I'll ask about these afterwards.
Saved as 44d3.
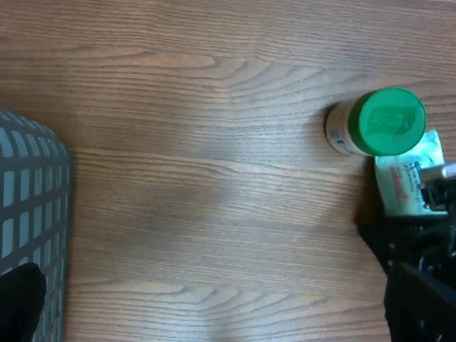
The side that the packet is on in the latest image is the right.
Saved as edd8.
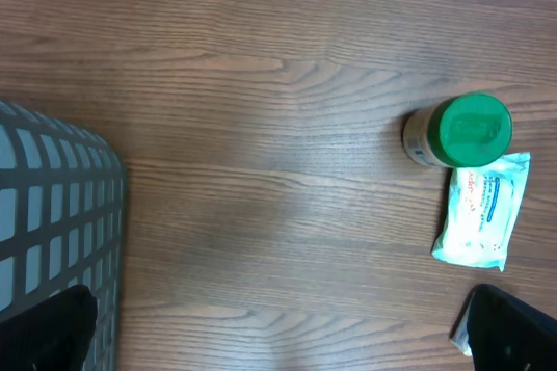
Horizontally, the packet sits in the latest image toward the right.
